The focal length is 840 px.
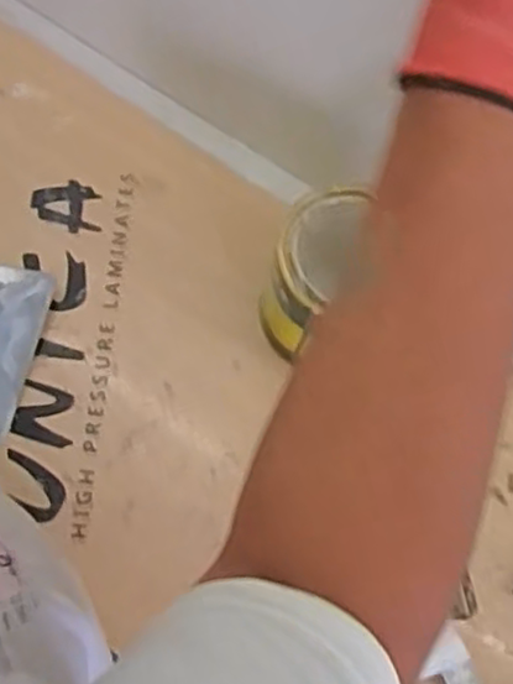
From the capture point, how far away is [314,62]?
2.345ft

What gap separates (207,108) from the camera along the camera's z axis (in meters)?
0.774

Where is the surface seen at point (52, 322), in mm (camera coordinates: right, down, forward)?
(-174, -17, 702)

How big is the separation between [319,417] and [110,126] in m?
0.517

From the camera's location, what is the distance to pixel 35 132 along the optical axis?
762 mm

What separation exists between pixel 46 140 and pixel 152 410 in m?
0.273

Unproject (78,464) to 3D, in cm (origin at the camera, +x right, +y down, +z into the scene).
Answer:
(-14.5, 9.9, 66.8)

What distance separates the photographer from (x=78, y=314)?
0.707 meters

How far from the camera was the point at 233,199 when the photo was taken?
742 millimetres

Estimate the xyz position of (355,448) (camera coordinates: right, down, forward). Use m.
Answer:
(0.036, 0.040, 0.318)

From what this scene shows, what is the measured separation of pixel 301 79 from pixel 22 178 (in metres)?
0.256

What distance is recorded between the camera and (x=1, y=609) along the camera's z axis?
1.244 feet

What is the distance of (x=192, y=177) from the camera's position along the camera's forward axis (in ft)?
2.465

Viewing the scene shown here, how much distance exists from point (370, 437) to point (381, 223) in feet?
0.259

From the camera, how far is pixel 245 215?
73.6cm

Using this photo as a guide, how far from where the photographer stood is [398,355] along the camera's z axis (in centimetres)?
31.2

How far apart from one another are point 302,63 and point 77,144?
0.688 ft

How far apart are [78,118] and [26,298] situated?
7.51 inches
